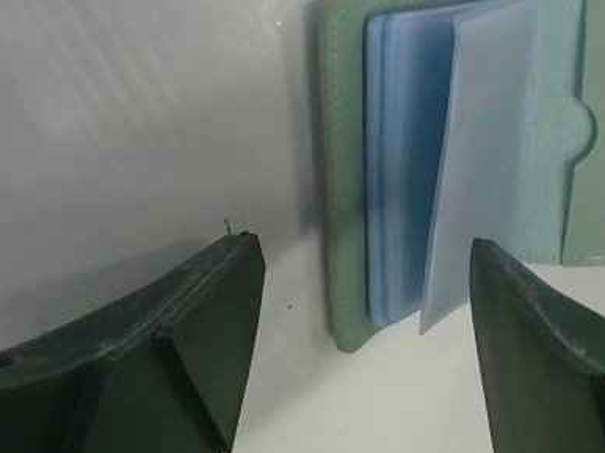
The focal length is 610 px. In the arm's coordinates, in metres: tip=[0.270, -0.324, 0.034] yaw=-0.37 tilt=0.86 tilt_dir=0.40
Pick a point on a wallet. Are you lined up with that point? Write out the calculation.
Wallet: pixel (539, 113)
Spot straight below the gripper: (310, 211)
Error right in the image ≈ 0.081 m
Error up in the image ≈ 0.018 m
Image right, in the arm's axes = (cos(yaw), sin(yaw)) = (cos(-0.37), sin(-0.37)) = (0.932, -0.362)
Image up, in the arm's axes = (-sin(yaw), cos(yaw)) = (0.362, 0.932)
Move = error right × image right + error up × image up = 0.081 × (0.932, -0.362) + 0.018 × (0.362, 0.932) = (0.082, -0.013) m
Goal = tip + move = (0.270, -0.324) + (0.082, -0.013) = (0.352, -0.337) m
Distance to move = √(0.082² + (-0.013)²) = 0.083 m
Lined up (within 0.02 m)? 0.083 ≥ 0.02, so no
